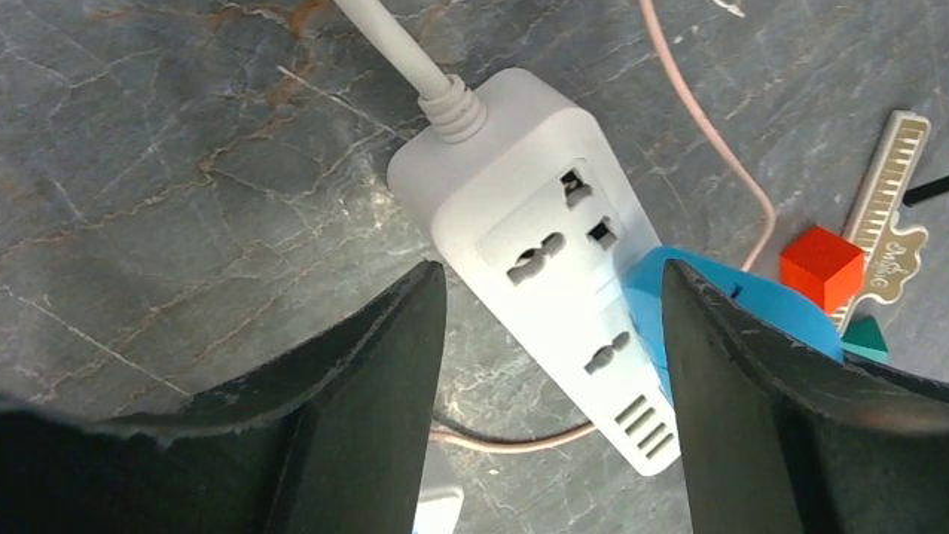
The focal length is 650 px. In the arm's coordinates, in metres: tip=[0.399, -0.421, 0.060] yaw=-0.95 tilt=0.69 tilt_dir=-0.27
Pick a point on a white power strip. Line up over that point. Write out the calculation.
White power strip: at (515, 195)
Where the gripper would land: (524, 249)
Error right in the image ≈ -0.002 m
Error up in the image ≈ 0.015 m
Image right, in the arm's axes = (cos(yaw), sin(yaw)) = (cos(-0.95), sin(-0.95)) = (0.582, -0.813)
Image up, in the arm's axes = (-sin(yaw), cos(yaw)) = (0.813, 0.582)
Move = error right · image right + error up · image up = -0.002 · (0.582, -0.813) + 0.015 · (0.813, 0.582) = (0.011, 0.010) m
Target = tip + move = (0.399, -0.421) + (0.011, 0.010) = (0.410, -0.411) m
Length of the move = √(0.011² + 0.010²) = 0.015 m
Lined up before moving (within 0.02 m)? 0.015 < 0.02, so yes
